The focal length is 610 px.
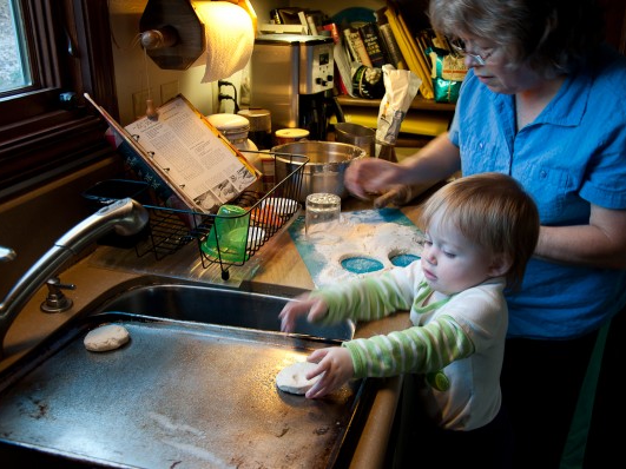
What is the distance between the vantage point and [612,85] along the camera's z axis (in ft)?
3.20

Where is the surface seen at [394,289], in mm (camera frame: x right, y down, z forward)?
(141, 95, 1060)

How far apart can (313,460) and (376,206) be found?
2.90ft

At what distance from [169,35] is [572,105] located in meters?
0.84

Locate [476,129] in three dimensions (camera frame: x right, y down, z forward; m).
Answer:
(0.32, -0.21, 1.19)

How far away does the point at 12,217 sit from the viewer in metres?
1.04

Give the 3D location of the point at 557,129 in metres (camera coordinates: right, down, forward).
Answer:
(0.41, -0.18, 1.03)

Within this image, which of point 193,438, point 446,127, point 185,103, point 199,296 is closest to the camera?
point 193,438

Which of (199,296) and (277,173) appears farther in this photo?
(277,173)

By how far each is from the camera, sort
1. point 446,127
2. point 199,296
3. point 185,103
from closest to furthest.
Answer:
point 199,296 → point 185,103 → point 446,127

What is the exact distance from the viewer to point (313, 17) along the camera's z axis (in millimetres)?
2295

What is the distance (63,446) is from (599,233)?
85 cm

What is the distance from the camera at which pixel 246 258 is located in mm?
1226

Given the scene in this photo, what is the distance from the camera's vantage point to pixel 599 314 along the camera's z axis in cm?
112

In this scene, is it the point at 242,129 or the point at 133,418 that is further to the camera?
the point at 242,129

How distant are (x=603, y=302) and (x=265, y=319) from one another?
0.62 metres

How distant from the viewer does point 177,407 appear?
845 millimetres

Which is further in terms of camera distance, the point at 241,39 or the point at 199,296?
the point at 241,39

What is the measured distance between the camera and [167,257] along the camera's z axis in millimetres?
1238

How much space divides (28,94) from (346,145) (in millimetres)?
844

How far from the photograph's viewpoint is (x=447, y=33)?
1044 mm

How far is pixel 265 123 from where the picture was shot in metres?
1.79

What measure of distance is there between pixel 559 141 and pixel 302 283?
521 mm
